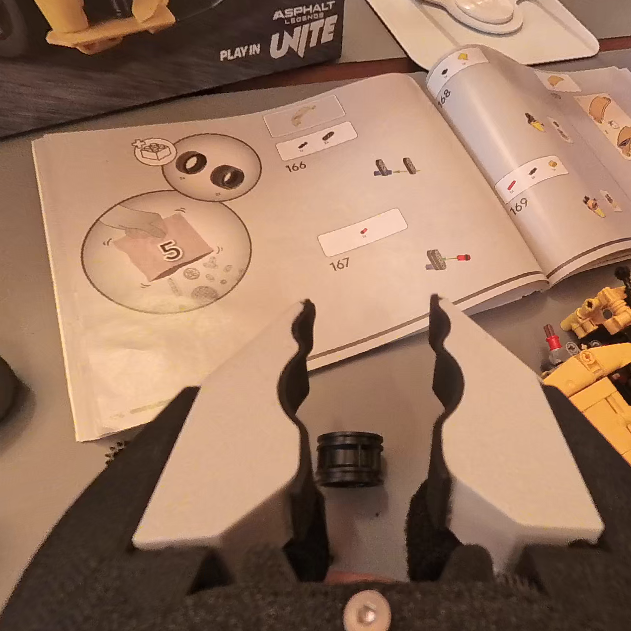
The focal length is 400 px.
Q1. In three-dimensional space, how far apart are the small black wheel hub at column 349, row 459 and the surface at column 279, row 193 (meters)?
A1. About 0.172 m.

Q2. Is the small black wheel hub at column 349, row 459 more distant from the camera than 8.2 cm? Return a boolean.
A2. true

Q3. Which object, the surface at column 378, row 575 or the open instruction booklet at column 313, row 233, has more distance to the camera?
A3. My answer is the open instruction booklet at column 313, row 233.

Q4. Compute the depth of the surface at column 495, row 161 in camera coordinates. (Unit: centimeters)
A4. I'd estimate 26.5 cm.

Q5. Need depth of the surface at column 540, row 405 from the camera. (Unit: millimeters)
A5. About 80 mm from the camera.

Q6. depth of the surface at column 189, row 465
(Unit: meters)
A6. 0.077 m from the camera.

